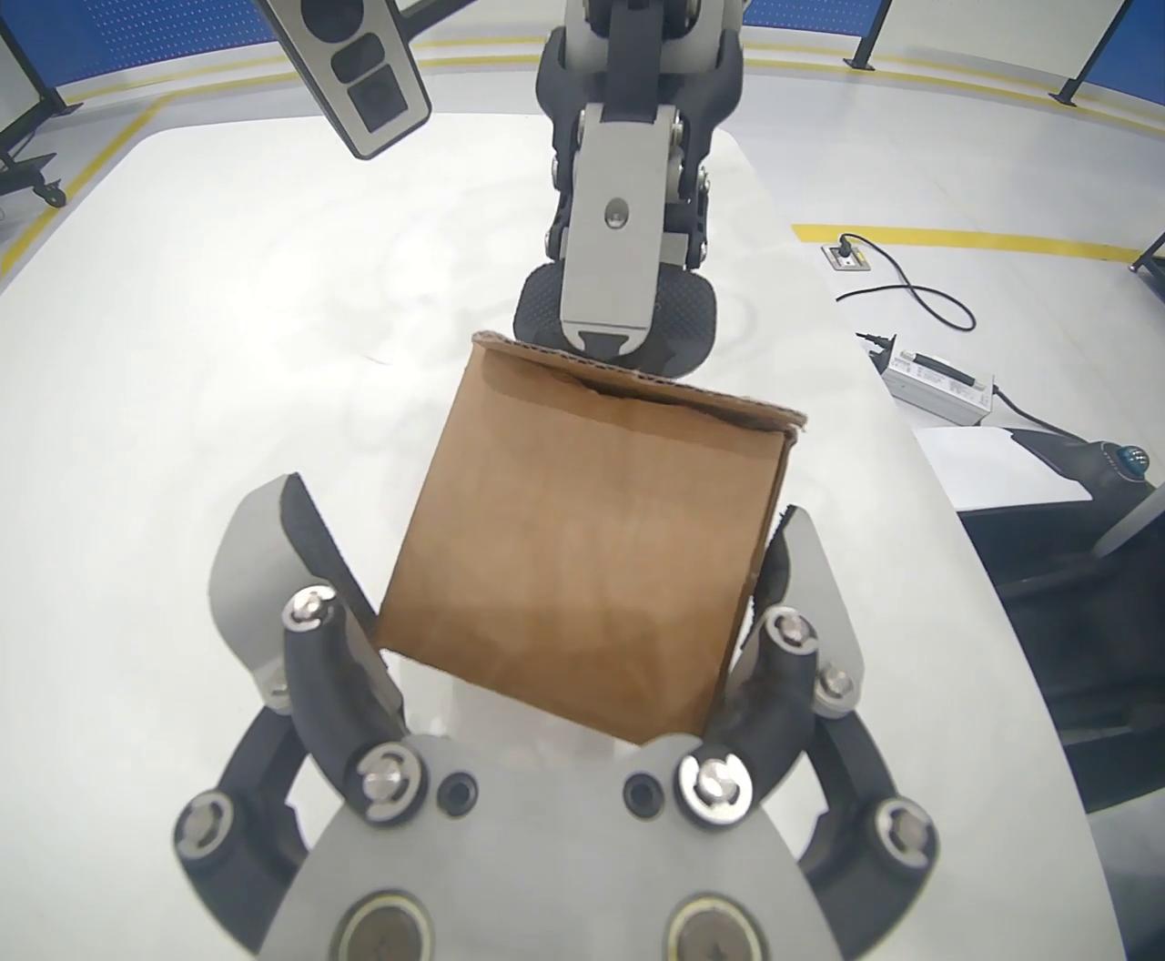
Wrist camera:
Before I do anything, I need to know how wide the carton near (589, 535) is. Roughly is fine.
About 0.08 m, judging by the image.
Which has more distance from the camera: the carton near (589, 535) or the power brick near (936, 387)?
The power brick is the more distant one.
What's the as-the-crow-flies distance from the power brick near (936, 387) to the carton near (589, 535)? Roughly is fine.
About 1.24 m.
